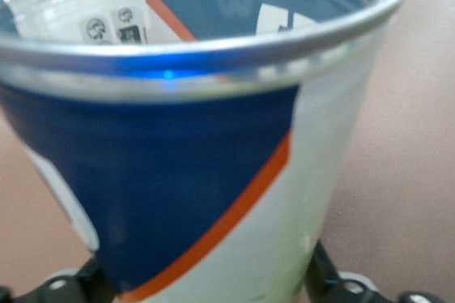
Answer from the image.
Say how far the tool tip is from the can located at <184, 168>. 85 millimeters
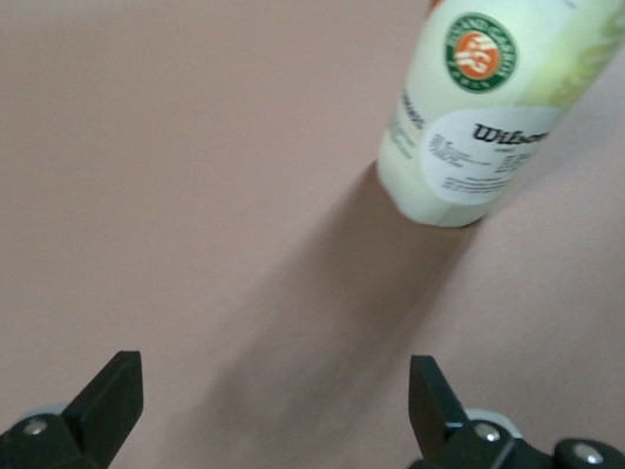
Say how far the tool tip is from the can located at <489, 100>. 133 millimeters
